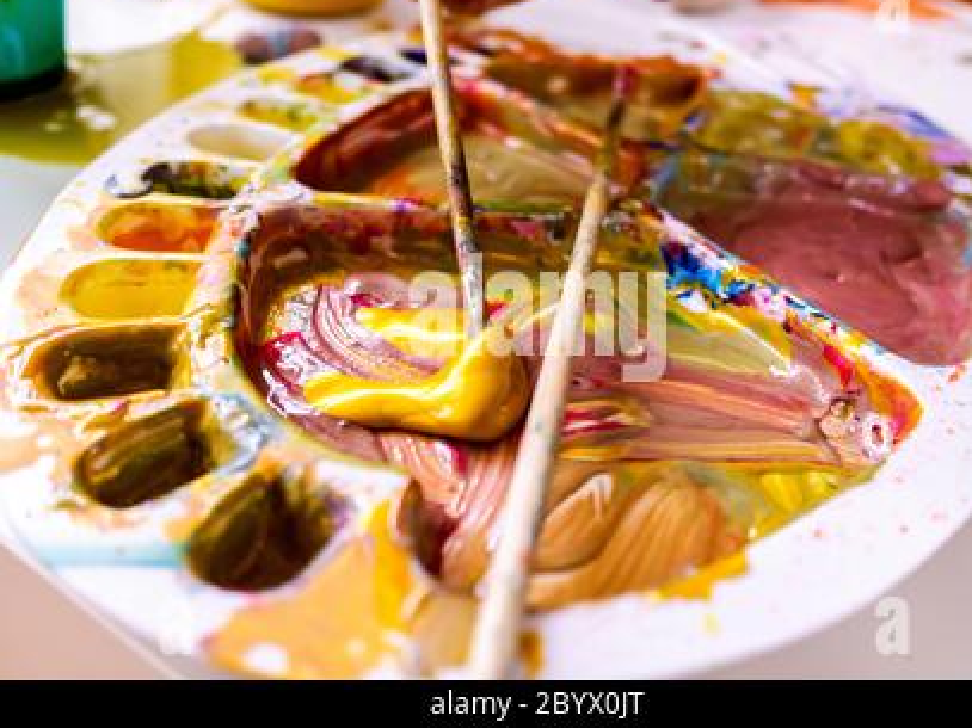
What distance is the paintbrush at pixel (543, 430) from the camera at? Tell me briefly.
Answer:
Around 47.1 centimetres.
